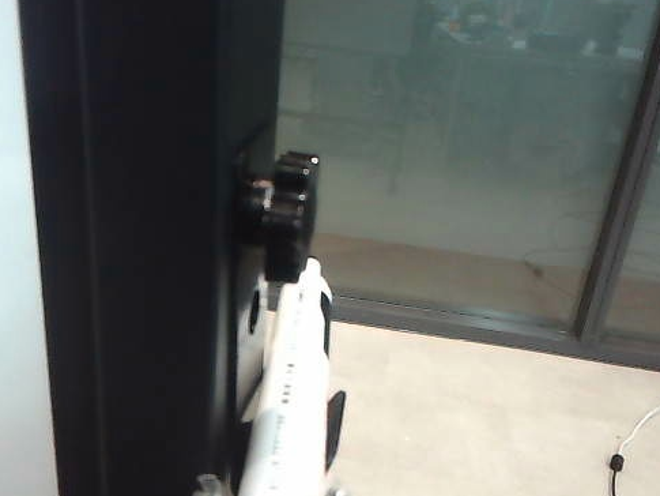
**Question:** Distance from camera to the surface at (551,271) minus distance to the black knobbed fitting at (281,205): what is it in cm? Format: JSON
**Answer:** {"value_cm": 172}

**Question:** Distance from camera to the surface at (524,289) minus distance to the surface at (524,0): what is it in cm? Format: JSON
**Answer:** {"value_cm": 32}

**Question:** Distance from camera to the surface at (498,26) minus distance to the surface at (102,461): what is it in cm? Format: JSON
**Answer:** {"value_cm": 144}

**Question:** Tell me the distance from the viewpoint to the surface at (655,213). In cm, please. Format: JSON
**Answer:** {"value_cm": 171}

